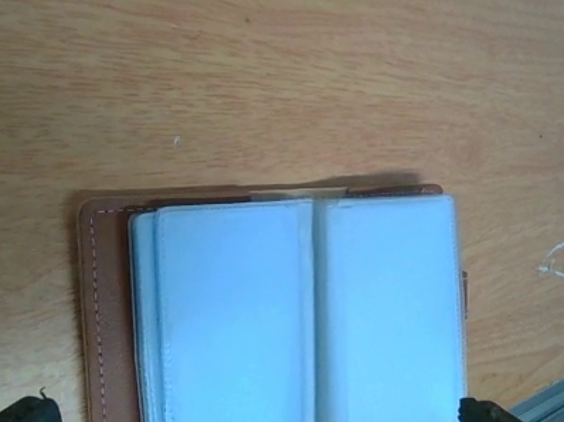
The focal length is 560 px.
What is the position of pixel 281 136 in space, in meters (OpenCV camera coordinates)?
(0.000, -0.026, 0.195)

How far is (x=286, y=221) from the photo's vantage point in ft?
0.610

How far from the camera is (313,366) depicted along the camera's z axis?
0.197 meters

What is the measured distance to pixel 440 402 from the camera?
213 millimetres

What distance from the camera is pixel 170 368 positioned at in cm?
15.6

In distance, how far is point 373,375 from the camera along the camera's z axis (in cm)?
20.2

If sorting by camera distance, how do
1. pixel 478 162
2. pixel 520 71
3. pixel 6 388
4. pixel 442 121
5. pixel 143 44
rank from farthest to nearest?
pixel 520 71
pixel 478 162
pixel 442 121
pixel 143 44
pixel 6 388

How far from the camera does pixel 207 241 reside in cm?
16.4

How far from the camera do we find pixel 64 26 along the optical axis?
145 mm

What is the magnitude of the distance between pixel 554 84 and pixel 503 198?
0.087 metres

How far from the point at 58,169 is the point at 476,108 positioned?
0.207m

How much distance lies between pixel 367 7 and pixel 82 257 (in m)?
0.148

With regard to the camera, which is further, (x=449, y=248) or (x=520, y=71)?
(x=520, y=71)

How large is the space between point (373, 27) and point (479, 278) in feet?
0.450

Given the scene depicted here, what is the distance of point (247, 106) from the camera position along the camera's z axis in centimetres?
18.5

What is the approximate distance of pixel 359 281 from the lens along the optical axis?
20.1 cm

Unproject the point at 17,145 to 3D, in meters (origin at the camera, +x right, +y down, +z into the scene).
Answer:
(-0.067, -0.017, 0.137)

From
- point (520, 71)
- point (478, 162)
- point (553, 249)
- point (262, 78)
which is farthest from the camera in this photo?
point (553, 249)

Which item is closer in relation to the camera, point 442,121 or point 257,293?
point 257,293

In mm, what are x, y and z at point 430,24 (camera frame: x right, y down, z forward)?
(65, -82, 250)

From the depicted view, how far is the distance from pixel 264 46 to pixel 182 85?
0.119ft

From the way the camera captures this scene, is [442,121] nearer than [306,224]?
No

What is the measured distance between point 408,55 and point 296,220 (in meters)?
0.099
